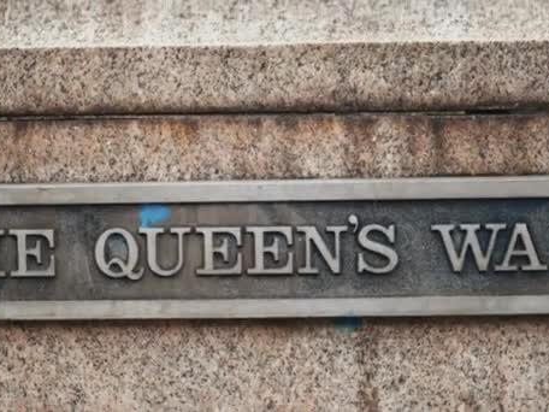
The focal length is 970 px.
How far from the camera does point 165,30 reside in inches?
125

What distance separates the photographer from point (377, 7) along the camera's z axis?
3177 millimetres

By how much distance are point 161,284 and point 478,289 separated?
1015 mm

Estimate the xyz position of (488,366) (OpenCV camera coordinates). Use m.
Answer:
(0.69, 0.52, 3.12)

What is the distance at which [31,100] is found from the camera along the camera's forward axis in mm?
3139

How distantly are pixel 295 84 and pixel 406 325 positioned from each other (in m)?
0.85

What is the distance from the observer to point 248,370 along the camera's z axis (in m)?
3.14

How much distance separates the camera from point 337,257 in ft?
10.2

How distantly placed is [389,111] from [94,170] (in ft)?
3.19

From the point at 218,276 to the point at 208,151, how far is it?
1.33 feet

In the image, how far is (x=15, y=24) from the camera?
321 cm

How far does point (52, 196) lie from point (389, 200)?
1077 mm

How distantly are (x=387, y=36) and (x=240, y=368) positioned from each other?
1.18 m

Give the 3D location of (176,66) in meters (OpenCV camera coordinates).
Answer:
(-0.31, -0.45, 3.11)

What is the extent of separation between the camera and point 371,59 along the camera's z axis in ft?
10.2

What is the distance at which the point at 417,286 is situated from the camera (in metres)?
3.11

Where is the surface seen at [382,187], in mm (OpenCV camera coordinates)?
(340, -59, 3064)

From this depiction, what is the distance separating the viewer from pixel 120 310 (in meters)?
3.12
